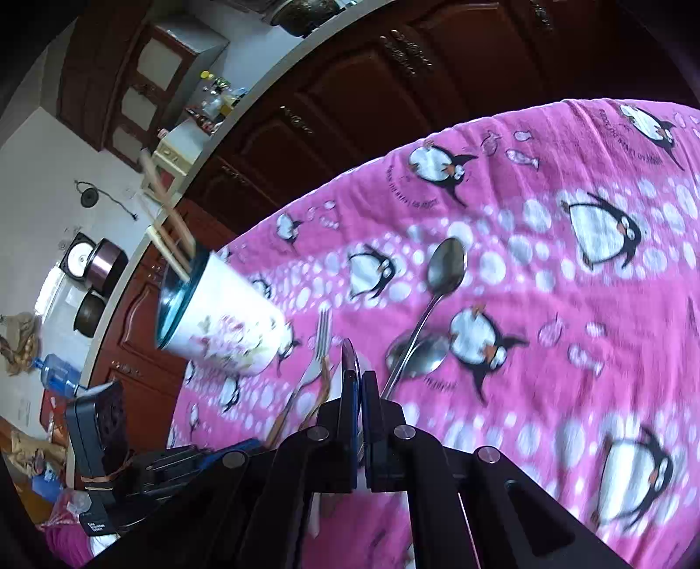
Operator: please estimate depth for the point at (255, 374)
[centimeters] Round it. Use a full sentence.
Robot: The point at (255, 374) appears at a camera distance of 29 cm.
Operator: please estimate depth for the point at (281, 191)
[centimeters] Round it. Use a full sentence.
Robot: The point at (281, 191) appears at a camera distance of 104 cm.
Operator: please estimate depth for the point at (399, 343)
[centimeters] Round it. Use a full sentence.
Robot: The point at (399, 343) appears at a camera distance of 19 cm.
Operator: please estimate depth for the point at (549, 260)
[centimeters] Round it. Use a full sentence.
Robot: The point at (549, 260) appears at a camera distance of 13 cm.
